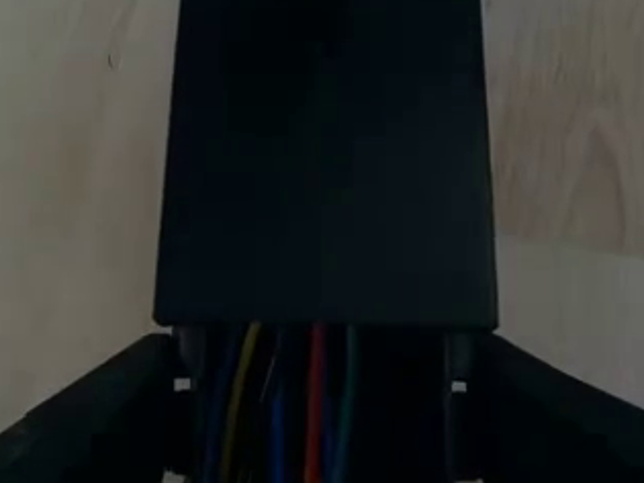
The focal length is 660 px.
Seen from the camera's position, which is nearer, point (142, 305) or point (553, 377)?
point (553, 377)

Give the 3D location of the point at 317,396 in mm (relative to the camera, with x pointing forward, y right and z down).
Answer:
(100, -1, 23)

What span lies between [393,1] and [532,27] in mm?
69

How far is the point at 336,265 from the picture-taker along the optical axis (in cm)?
9.4

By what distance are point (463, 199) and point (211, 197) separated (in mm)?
36

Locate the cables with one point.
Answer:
[313, 473]

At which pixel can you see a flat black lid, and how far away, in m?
(330,121), 0.101 m

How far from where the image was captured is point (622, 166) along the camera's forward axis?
0.152 meters

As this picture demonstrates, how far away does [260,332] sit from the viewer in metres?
0.102

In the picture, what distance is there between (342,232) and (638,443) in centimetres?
4.5

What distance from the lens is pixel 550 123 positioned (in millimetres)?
155

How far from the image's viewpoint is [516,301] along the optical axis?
14.3 centimetres

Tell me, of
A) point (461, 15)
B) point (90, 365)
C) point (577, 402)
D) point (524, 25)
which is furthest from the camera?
point (524, 25)

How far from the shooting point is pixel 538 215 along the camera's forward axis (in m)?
0.148

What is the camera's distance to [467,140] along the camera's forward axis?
0.100 meters

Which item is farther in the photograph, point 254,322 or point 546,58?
point 546,58

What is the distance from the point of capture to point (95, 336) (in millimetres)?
142

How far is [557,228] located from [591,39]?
48mm

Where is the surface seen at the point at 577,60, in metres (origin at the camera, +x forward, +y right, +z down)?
(0.159, 0.059, -0.042)
